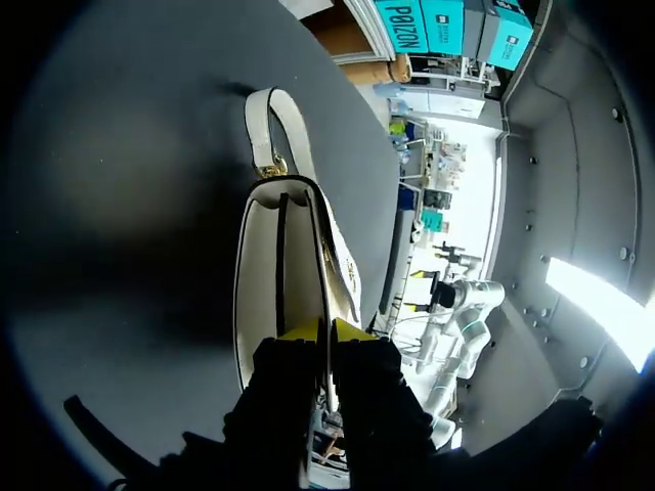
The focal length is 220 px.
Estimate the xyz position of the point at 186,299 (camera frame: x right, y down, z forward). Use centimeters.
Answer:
(-10.0, 4.0, 12.8)

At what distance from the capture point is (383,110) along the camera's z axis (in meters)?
3.563

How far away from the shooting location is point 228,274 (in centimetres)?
16.4

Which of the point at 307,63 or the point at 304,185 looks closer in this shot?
the point at 304,185

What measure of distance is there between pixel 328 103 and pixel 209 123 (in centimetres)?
19.0

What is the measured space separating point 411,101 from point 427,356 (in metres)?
4.518

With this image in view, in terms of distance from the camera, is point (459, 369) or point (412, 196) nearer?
point (459, 369)

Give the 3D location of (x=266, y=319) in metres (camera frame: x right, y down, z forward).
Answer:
(-0.038, 0.047, 0.125)

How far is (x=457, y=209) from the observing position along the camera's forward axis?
4539mm

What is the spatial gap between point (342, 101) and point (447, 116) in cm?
513.9

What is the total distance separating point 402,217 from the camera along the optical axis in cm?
128.9

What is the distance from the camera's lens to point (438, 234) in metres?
4.774

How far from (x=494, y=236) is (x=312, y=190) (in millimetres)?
5487

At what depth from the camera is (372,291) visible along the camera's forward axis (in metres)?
0.718

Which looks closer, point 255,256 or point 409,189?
point 255,256

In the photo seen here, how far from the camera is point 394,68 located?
2.346 ft

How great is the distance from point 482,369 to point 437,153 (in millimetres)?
5773

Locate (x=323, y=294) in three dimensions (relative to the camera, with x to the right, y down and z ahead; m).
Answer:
(-0.002, 0.026, 0.109)

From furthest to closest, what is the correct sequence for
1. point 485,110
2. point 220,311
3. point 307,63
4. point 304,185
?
point 485,110 → point 307,63 → point 220,311 → point 304,185

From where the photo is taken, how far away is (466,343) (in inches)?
23.20

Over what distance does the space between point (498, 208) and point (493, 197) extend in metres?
0.359

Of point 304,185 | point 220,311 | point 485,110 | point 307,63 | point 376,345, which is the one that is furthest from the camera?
point 485,110

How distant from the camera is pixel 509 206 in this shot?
3665 mm
